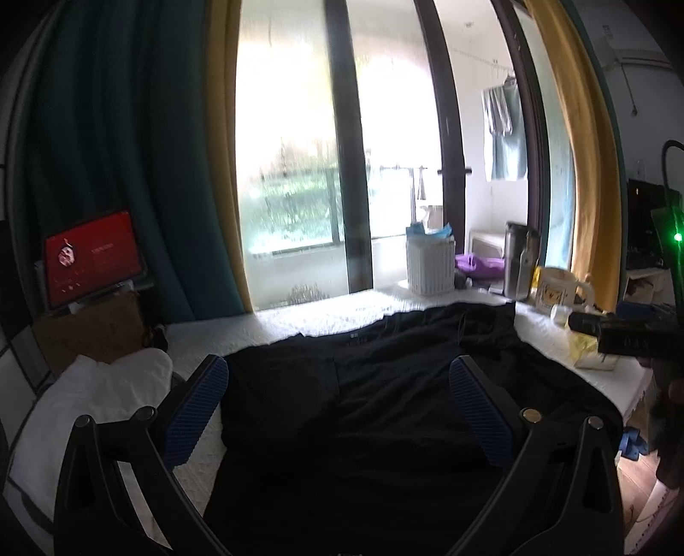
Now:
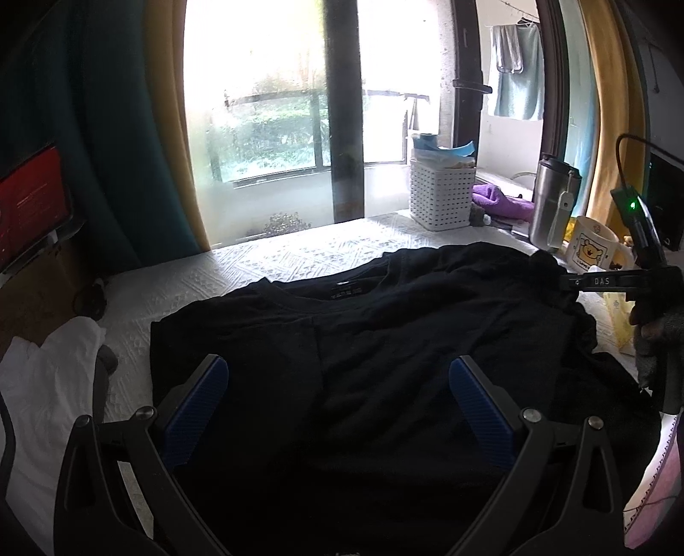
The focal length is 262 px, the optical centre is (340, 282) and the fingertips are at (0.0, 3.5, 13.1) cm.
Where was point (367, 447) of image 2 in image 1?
[366, 426]
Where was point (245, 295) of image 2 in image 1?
[286, 344]
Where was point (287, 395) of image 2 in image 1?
[316, 398]
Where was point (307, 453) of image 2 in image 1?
[327, 428]
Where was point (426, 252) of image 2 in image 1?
[414, 313]
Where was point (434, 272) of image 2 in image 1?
[419, 325]
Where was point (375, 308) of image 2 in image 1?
[375, 349]
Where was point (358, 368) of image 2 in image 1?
[362, 385]
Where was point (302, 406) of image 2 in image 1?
[326, 403]
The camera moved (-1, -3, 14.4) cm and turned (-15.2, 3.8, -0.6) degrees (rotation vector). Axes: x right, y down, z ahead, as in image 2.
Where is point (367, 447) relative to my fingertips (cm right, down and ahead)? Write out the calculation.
Match in image 1: (366, 426)
Lens distortion: large, but it has little effect on this depth
Without the rotation = (366, 426) rotated by (15.2, -3.8, 0.6) degrees = (346, 345)
Shift in y = 345 - 447 = -102 px
Pixels from centre = 345 - 282 = 63 px
Depth = (focal length · move down - pixels from centre · move ahead) / shift = (262 · (-3) - 63 · 14.4) / (-102) = (-786 - 907.2) / (-102) = -1693.2 / (-102) = 16.6 cm
Right of the camera ≈ 2.0 cm
Down from the camera ≈ 12.2 cm
Offset = (right, down, depth) - fingertips = (2.0, 12.2, 16.6) - (0.0, 3.5, 13.1) = (2.0, 8.7, 3.5) cm
Between the fingers? no
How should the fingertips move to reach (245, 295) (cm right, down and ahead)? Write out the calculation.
Match in image 1: (286, 344)
Lens distortion: too large to triangulate
Depth by eye ≈ 30.2 cm
Right of the camera ≈ -11.4 cm
Down from the camera ≈ 1.6 cm
Offset = (right, down, depth) - fingertips = (-11.4, 1.6, 30.2) - (0.0, 3.5, 13.1) = (-11.4, -1.9, 17.1) cm
Between the fingers? no
